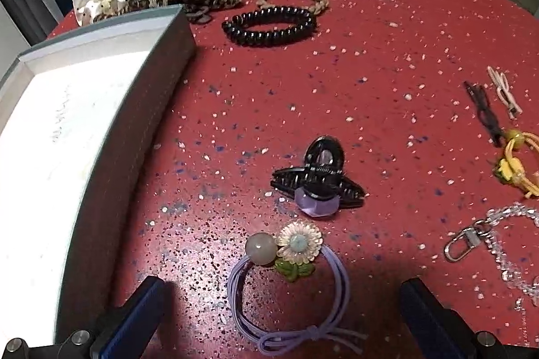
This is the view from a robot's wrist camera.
Between the box seen at (58, 177) and the black scalloped hair clip, the one closer to the camera is the black scalloped hair clip.
The flower charm seen at (300, 240) is approximately 0.8 inches in width.
The distance from the camera to the flower charm seen at (300, 240) is 4.6 inches.
